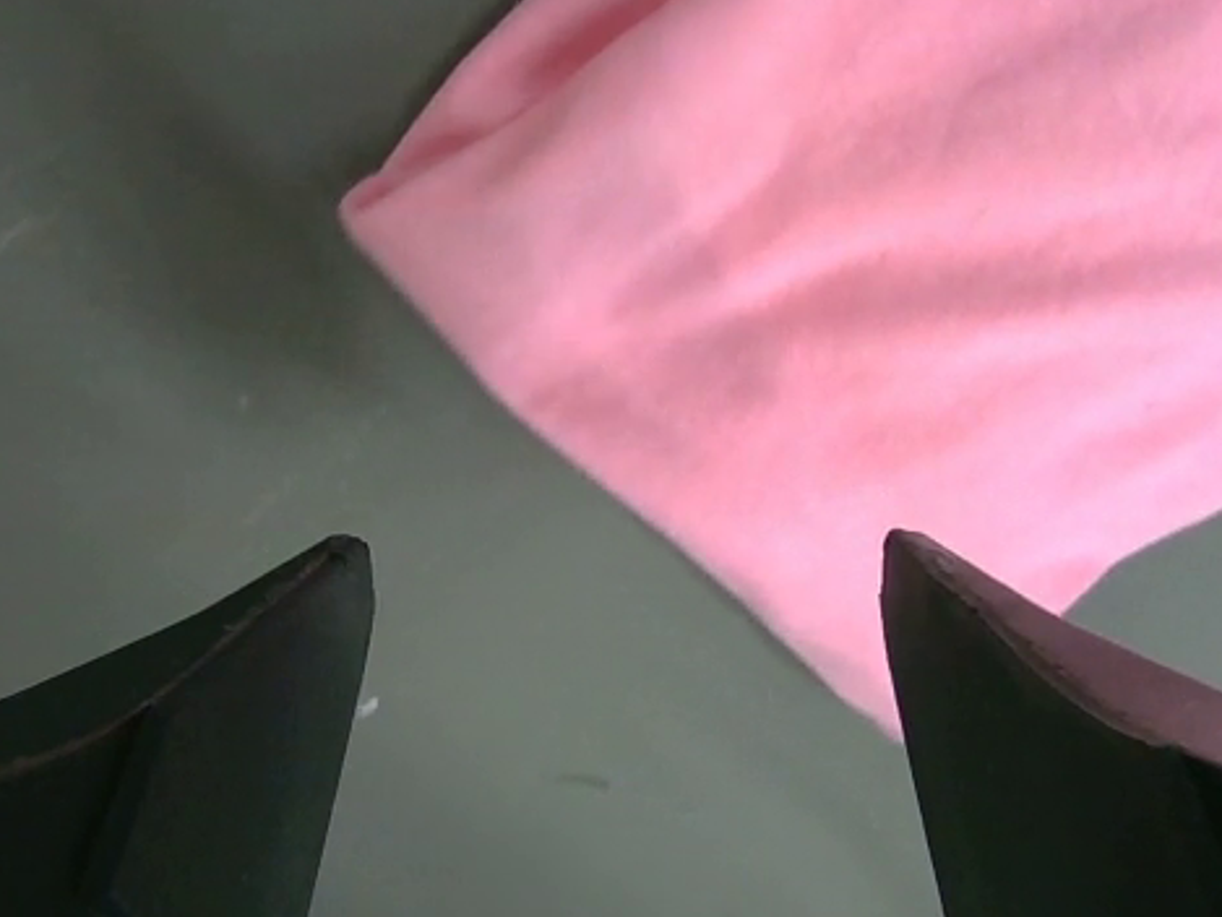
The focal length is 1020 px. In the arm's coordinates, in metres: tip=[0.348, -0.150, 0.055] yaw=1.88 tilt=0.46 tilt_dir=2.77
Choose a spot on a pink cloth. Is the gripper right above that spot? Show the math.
Pink cloth: at (947, 173)
Where the gripper would land: (564, 444)
Offset right in the image ~ 0.065 m
Offset up in the image ~ 0.043 m
Image right, in the arm's axes = (cos(yaw), sin(yaw)) = (cos(1.88), sin(1.88)) = (-0.304, 0.953)
Image up, in the arm's axes = (-sin(yaw), cos(yaw)) = (-0.953, -0.304)
Move = offset right * image right + offset up * image up = 0.065 * (-0.304, 0.953) + 0.043 * (-0.953, -0.304) = (-0.061, 0.049) m
New position = tip + move = (0.348, -0.150) + (-0.061, 0.049) = (0.287, -0.101) m
Distance to move = sqrt((-0.061)**2 + 0.049**2) = 0.078 m
Lined up (within 0.02 m)? 0.078 >= 0.02, so no
